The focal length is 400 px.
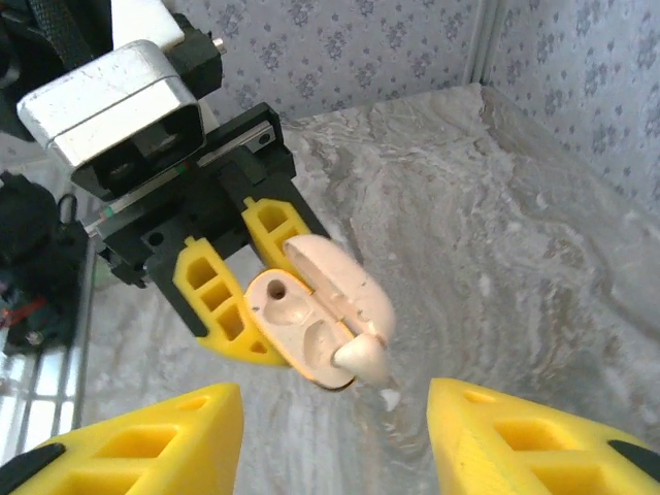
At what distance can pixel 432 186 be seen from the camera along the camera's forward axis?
23.12 inches

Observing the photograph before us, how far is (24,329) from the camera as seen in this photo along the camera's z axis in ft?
1.456

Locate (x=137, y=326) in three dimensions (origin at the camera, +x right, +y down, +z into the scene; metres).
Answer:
(-0.221, 0.090, 0.455)

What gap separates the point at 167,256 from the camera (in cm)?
17.6

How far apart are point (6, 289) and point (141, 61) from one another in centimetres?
45.2

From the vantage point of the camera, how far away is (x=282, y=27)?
2.148 feet

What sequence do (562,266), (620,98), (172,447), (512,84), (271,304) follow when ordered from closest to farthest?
(172,447), (271,304), (562,266), (620,98), (512,84)

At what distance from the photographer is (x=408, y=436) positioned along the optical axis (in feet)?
1.193

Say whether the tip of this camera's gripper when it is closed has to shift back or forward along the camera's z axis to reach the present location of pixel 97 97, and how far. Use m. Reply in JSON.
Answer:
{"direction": "forward", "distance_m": 0.036}

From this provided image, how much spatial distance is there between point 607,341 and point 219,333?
0.420 metres

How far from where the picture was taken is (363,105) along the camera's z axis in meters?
0.744

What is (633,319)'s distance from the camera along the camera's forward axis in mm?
431

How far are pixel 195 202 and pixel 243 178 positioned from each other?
25mm

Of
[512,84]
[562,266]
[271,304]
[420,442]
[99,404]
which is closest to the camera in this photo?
[271,304]

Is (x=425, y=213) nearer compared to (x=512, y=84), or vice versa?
(x=425, y=213)

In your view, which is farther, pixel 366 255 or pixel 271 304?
pixel 366 255

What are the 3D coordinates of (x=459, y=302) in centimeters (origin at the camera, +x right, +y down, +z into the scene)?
(14.4, 6.3, 45.5)

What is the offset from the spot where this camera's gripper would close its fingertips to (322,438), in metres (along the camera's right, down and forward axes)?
(-0.010, 0.140, 0.273)

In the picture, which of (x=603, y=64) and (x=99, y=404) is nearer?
(x=99, y=404)

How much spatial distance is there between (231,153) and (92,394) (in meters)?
0.349

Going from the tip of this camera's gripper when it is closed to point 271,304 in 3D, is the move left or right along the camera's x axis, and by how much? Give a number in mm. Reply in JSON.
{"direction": "left", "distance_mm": 25}

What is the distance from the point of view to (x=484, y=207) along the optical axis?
21.78 inches

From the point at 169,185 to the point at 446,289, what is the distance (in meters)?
0.360

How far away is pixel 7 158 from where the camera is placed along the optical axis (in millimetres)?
674

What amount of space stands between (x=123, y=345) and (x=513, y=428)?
1.501 feet

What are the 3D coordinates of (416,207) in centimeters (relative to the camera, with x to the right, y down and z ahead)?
(11.6, -5.4, 55.9)

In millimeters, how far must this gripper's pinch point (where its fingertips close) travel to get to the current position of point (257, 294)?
73
